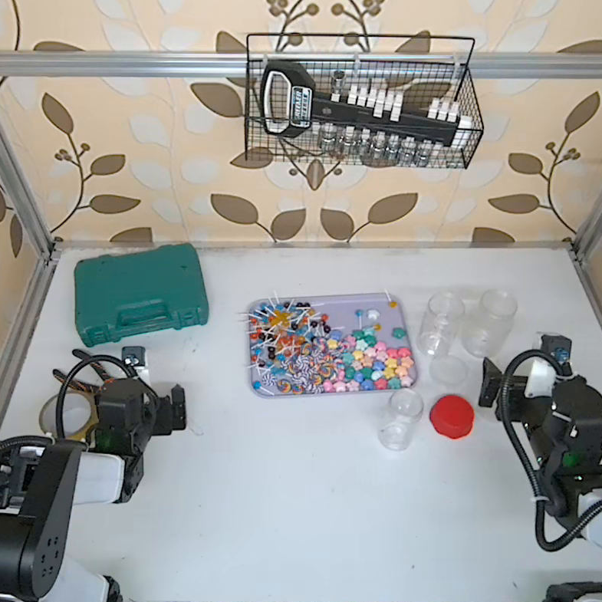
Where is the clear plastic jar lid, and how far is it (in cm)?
(445, 371), 102.8 cm
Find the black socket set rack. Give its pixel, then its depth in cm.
(290, 103), 87.3 cm
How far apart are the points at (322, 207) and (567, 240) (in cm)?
55.8
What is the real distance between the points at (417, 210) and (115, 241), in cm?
66.1
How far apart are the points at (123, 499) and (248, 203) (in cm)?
67.0
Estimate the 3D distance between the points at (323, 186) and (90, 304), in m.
0.513
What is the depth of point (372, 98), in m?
0.843
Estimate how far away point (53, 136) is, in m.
1.059
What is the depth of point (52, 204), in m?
1.191
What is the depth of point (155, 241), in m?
1.255
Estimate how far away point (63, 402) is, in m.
0.825
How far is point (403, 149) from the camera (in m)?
0.893
